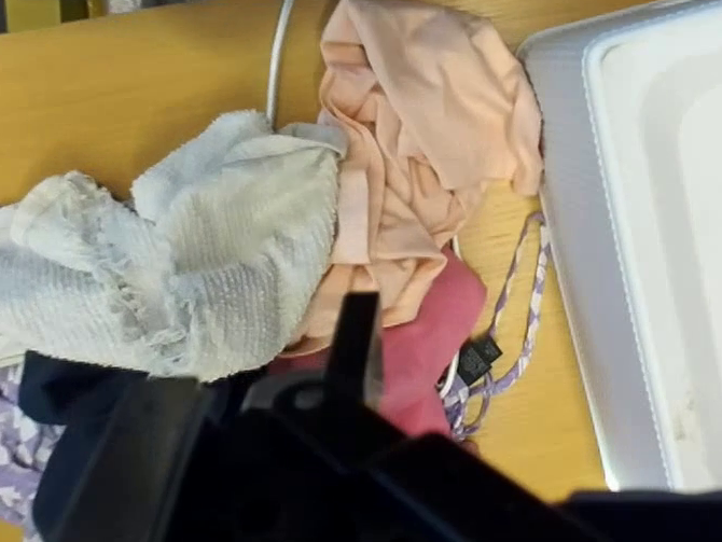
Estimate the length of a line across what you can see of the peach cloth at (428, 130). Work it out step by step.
Real span ≈ 21.2 cm
Endpoints: (407, 321), (443, 8)
Span in the image = √((443 - 407)² + (321 - 8)²) = 315 px
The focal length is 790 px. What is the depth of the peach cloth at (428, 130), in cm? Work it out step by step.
Depth = focal length · real span / span in the image = 790 · 21.2 / 315 = 53.2 cm
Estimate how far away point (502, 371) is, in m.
0.603
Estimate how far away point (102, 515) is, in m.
0.088
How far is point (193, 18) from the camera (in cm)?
54.1
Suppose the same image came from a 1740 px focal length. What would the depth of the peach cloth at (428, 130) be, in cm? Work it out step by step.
Depth = focal length · real span / span in the image = 1740 · 21.2 / 315 = 117.1 cm
